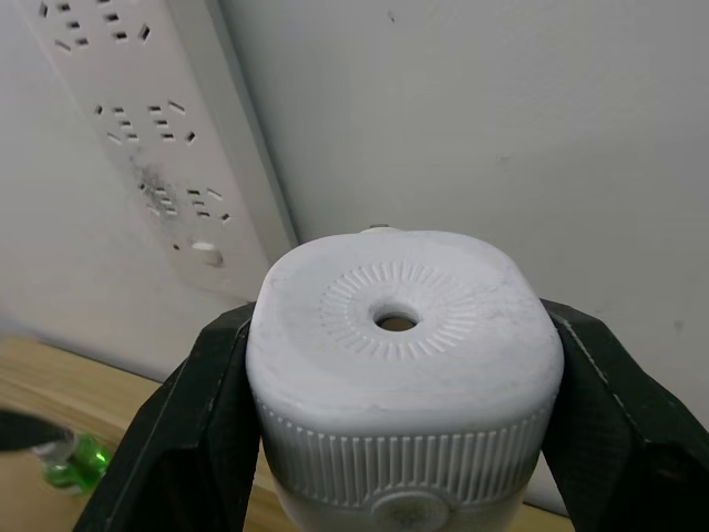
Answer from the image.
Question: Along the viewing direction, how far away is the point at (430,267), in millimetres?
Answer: Approx. 91 mm

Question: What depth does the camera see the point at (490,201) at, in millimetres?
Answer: Approx. 193 mm

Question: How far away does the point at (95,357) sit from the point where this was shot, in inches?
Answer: Approx. 21.7 in

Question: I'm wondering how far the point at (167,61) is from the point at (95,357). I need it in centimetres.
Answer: Approx. 49.8 cm

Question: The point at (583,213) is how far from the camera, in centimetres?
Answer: Approx. 17.8 cm

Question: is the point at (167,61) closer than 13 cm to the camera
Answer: No

